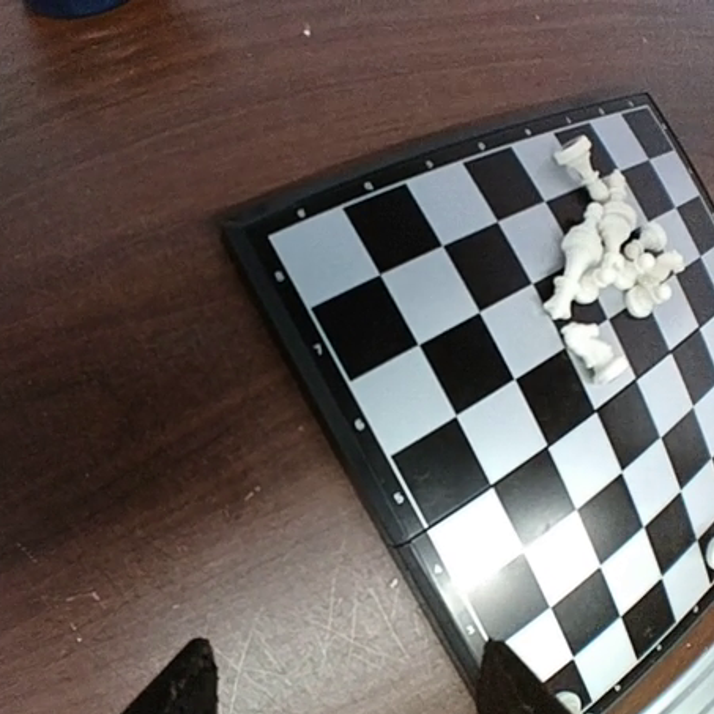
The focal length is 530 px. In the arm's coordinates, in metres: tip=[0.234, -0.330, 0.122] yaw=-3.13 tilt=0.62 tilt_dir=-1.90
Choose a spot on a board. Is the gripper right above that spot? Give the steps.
Board: pixel (547, 505)
Spot straight below the gripper: (283, 569)
Error right in the image ≈ 0.109 m
Error up in the image ≈ 0.023 m
Image right, in the arm's axes = (cos(yaw), sin(yaw)) = (cos(-3.13), sin(-3.13)) = (-1.000, -0.012)
Image up, in the arm's axes = (-sin(yaw), cos(yaw)) = (0.012, -1.000)
Move = error right × image right + error up × image up = 0.109 × (-1.000, -0.012) + 0.023 × (0.012, -1.000) = (-0.109, -0.024) m
Goal = tip + move = (0.234, -0.330) + (-0.109, -0.024) = (0.125, -0.354) m
Length of the move = √((-0.109)² + (-0.024)²) = 0.112 m
Lined up (within 0.02 m)? 0.112 ≥ 0.02, so no
